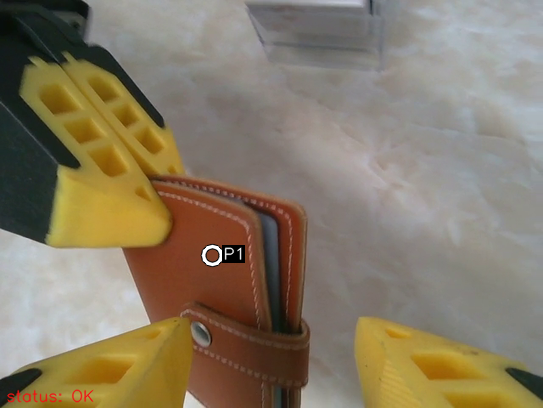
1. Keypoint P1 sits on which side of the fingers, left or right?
I'd say left.
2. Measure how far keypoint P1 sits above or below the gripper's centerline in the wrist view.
Should be 0.4 inches up.
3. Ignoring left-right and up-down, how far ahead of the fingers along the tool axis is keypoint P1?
About 0.9 inches along the axis.
